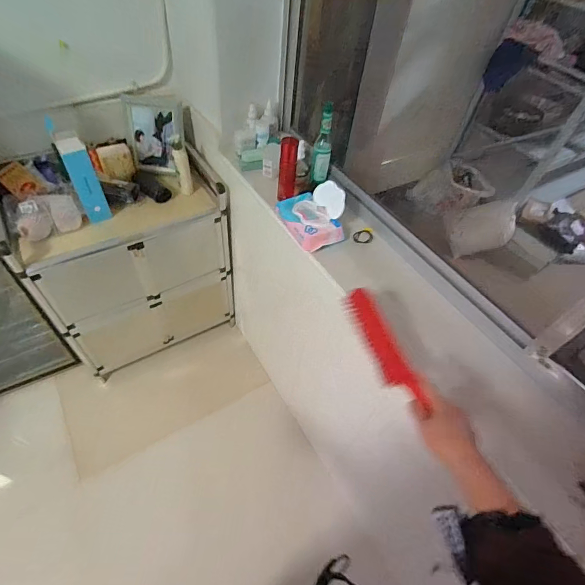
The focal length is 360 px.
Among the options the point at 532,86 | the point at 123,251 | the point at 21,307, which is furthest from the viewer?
the point at 532,86

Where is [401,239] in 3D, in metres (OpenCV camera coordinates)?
(0.275, -0.135, 0.909)

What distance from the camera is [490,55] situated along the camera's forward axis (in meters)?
2.036

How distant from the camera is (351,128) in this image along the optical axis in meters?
2.119

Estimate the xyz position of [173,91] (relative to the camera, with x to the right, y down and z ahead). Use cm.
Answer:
(-41.0, -69.2, 123.4)

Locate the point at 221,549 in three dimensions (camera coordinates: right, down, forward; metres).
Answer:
(-0.236, 0.852, 1.192)

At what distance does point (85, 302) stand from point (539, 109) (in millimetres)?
2550

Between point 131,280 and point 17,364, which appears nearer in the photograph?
point 131,280

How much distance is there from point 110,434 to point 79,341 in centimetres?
43.3

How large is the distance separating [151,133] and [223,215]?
381 mm

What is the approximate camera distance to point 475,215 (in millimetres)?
2298

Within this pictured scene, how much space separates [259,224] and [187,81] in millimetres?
517

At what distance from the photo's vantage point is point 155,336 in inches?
58.30

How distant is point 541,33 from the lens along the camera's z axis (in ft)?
6.169

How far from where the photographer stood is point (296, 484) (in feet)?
4.276

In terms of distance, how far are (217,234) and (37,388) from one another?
1011 mm

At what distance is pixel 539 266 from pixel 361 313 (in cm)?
215.6

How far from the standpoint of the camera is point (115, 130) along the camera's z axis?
123.3 cm

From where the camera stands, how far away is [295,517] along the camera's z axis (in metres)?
1.236

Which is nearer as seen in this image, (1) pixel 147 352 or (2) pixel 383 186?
(1) pixel 147 352

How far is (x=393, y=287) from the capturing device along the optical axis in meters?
0.894

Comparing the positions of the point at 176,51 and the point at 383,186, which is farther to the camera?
the point at 383,186

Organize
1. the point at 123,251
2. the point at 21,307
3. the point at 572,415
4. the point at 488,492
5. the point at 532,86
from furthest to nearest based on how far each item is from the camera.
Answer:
the point at 532,86
the point at 21,307
the point at 123,251
the point at 572,415
the point at 488,492
